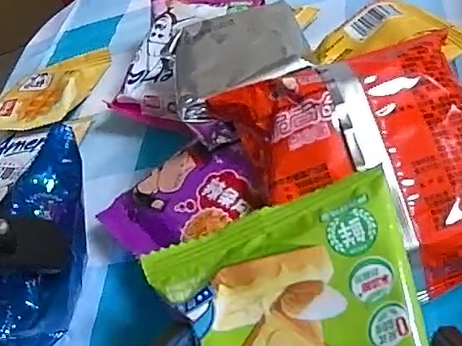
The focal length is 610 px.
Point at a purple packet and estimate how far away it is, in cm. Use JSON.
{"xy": [180, 201], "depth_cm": 22.9}
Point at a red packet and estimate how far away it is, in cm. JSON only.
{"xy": [433, 158], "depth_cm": 19.3}
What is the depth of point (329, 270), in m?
0.128
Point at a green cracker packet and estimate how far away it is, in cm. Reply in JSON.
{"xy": [311, 322], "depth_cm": 12.4}
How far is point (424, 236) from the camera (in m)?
0.186
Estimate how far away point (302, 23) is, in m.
0.324
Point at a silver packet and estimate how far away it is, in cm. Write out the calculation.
Position in the image: (237, 53)
Endpoints: (172, 75), (297, 23)
Apparent span = sqrt((297 - 172)^2 + (75 - 23)^2) = 135 px
True span ≈ 5.7 cm
Depth = focal length * true span / apparent span = 610 * 5.7 / 135 = 25.8 cm
